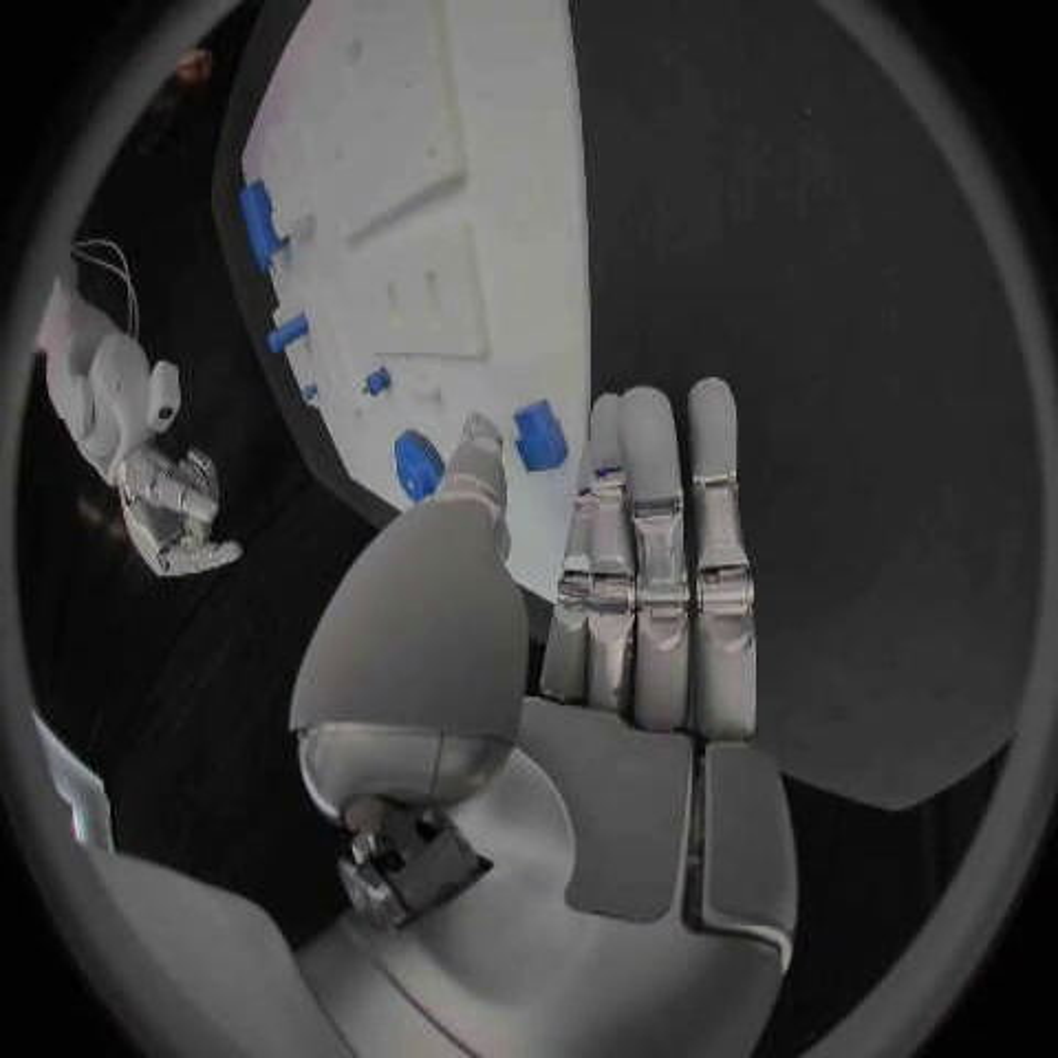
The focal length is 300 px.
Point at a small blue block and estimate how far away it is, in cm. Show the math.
Position in the image: (538, 430)
Opposite edges: (517, 443), (561, 430)
Span in the image = sqrt((561 - 517)**2 + (443 - 430)**2) = 46 px
Actual span ~ 2.3 cm
Depth = focal length * actual span / span in the image = 300 * 2.3 / 46 = 15.0 cm
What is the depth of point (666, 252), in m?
0.088
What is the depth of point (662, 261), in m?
0.091
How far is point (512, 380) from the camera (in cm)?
15.2
